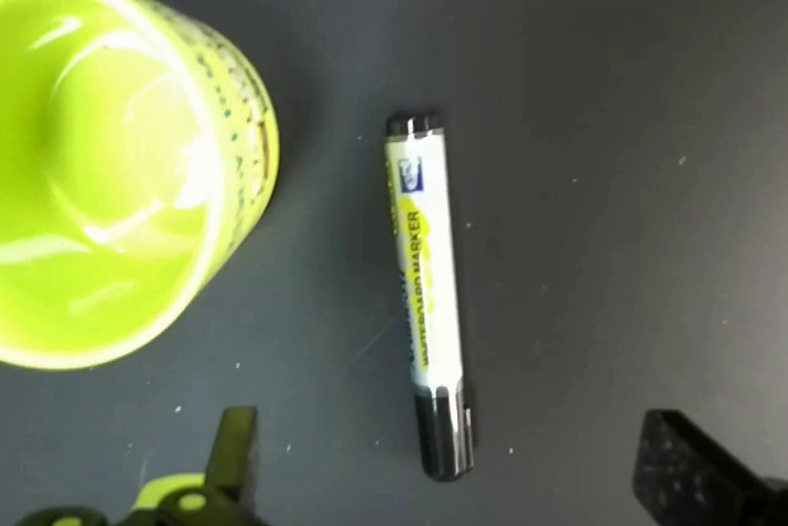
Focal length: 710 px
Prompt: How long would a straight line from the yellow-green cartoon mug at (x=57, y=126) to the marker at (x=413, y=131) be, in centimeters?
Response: 11.6

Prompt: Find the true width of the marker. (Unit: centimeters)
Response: 1.7

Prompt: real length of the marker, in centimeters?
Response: 12.8

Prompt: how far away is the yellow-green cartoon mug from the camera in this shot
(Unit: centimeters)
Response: 23.3

